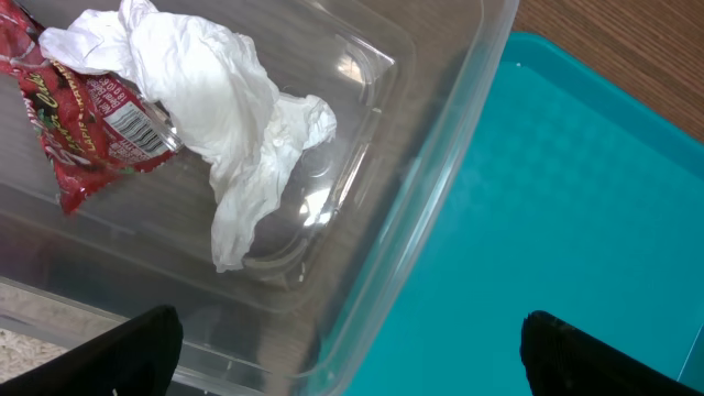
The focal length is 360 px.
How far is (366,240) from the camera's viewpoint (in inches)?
9.15

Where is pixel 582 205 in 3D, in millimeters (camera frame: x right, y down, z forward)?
(171, 4, 265)

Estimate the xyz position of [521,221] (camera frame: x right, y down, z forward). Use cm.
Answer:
(12.1, 1.6, 25.5)

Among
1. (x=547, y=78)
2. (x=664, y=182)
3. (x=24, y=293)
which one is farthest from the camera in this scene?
(x=664, y=182)

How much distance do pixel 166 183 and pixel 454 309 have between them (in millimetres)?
202

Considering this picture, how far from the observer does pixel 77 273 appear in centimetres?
19.7

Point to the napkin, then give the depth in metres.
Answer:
(226, 105), 0.163 metres

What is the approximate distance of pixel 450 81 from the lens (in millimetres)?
238

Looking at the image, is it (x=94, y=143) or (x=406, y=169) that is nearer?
(x=94, y=143)

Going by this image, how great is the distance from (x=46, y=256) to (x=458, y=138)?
22.3 centimetres

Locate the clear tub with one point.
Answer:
[440, 143]

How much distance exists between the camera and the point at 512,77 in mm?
248

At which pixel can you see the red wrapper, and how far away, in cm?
[94, 121], 17.0 cm

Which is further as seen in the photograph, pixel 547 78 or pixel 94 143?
pixel 547 78

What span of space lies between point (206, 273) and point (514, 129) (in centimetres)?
22.4

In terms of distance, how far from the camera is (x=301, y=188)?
0.222 m

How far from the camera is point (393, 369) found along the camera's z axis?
0.784 feet

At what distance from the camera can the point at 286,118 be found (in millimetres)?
192

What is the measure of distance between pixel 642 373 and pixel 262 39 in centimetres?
22.2

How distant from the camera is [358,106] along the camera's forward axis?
226mm
